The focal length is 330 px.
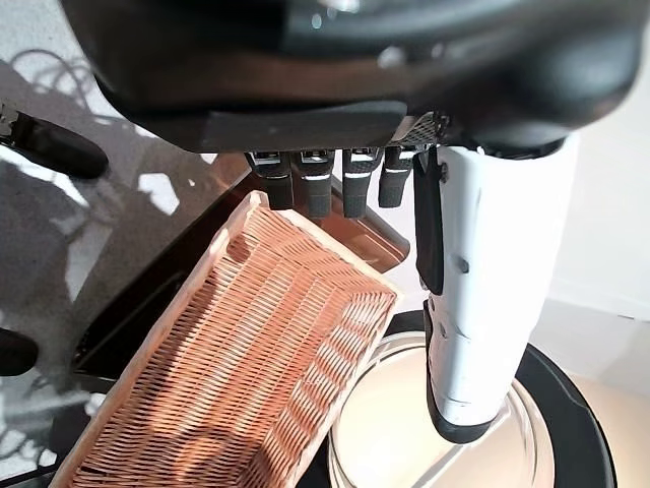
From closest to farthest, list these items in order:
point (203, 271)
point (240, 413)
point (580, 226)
point (203, 271)
point (240, 413)
point (580, 226)

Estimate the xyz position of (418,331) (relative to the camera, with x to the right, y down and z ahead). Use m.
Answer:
(0.138, 0.147, 0.513)

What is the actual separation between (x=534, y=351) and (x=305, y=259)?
0.34 meters

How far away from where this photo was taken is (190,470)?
1.205 feet

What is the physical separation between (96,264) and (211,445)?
0.36 meters

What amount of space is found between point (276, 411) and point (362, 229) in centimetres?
26.2

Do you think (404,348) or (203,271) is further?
(404,348)

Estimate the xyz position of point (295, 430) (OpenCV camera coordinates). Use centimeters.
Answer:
(-4.7, 24.0, 40.4)

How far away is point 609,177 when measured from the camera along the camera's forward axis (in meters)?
1.08

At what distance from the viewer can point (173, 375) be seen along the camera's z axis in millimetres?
325

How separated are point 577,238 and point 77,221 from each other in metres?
1.50

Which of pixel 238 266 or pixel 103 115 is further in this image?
pixel 103 115

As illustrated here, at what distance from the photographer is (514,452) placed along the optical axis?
1.210ft

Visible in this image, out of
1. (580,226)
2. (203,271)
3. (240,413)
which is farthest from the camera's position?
(580,226)

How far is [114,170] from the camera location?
20.66 inches

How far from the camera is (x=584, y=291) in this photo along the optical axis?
4.122 feet

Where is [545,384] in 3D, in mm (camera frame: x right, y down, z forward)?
(266, 181, 399)

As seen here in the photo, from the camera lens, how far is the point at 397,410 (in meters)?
0.51

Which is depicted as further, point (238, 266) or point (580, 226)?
point (580, 226)

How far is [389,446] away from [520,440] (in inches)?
7.54

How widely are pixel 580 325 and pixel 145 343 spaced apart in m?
1.38

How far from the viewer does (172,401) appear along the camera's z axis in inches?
13.11

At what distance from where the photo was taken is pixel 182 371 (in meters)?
0.33
